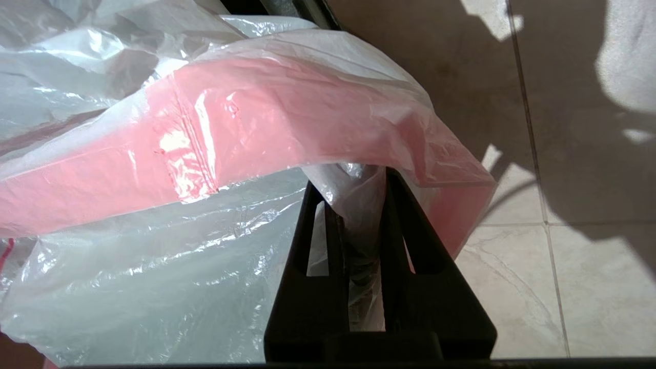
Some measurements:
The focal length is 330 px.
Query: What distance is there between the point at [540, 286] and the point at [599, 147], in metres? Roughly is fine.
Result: Roughly 0.15 m.
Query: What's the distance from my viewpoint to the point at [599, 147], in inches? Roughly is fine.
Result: Roughly 10 in.
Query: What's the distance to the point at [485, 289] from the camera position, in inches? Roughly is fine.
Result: Roughly 14 in.
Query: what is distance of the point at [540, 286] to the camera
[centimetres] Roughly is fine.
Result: Roughly 33 cm.
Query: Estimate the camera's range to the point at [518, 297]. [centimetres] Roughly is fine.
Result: Roughly 35 cm.
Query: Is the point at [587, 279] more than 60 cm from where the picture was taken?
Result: No.
